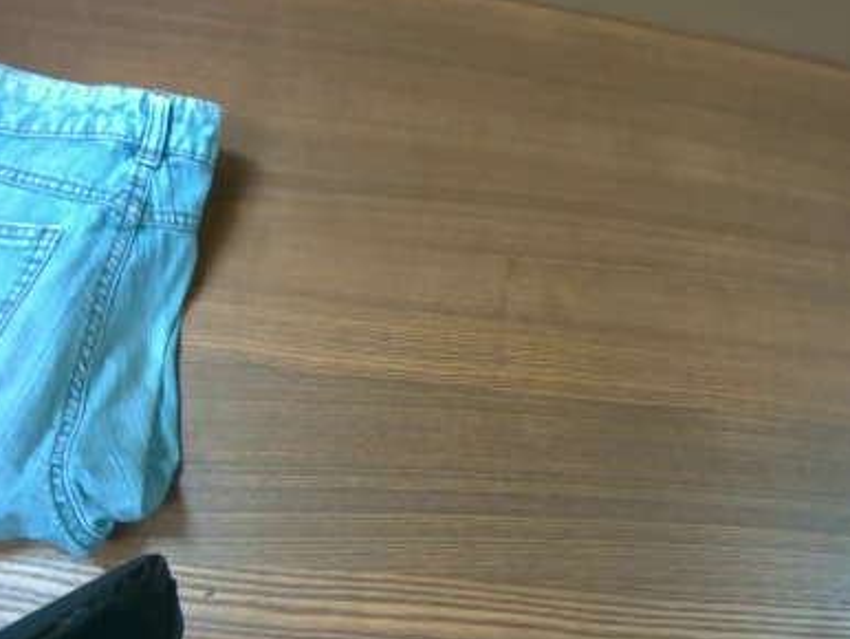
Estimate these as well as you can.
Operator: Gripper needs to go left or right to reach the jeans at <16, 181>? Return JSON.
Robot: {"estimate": "left"}
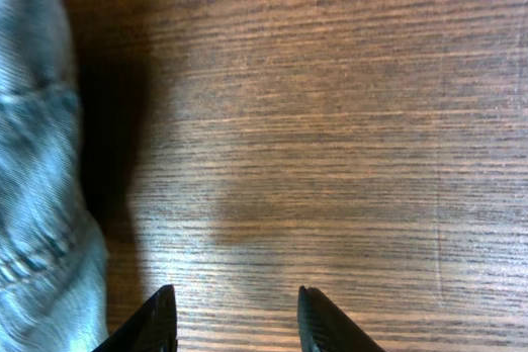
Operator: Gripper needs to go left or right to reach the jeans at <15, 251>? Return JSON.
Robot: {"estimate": "left"}
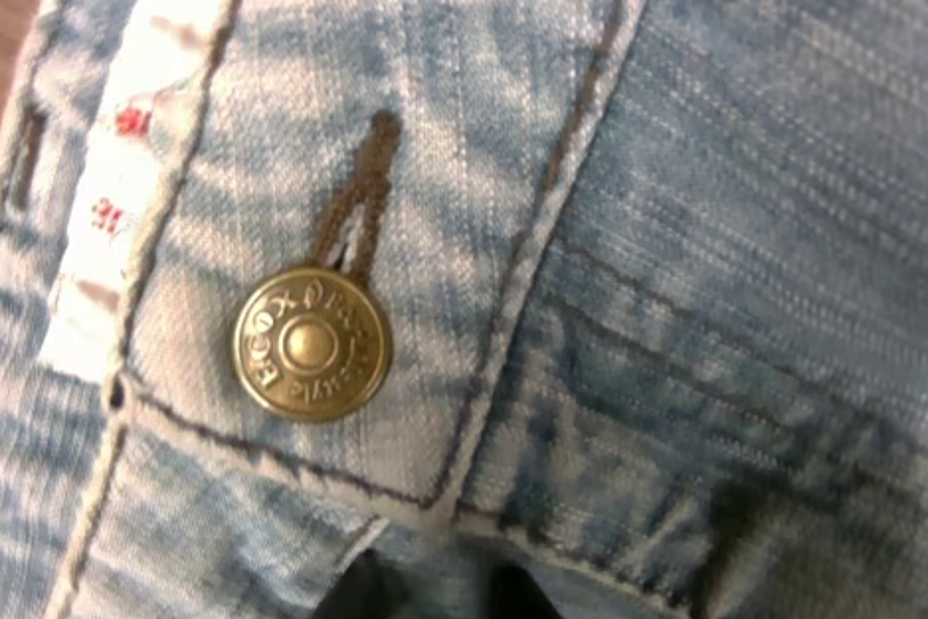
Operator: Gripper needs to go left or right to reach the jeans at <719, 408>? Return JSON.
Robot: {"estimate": "right"}
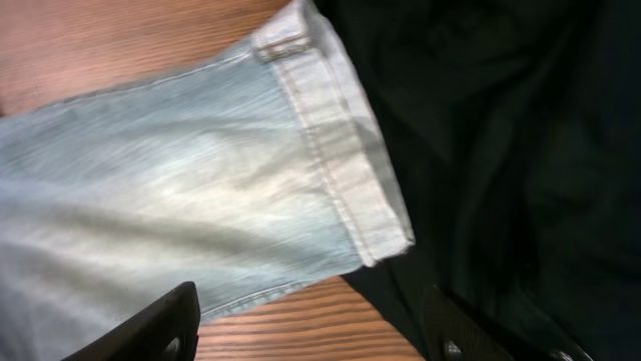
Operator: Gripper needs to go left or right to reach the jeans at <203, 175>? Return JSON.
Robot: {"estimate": "left"}
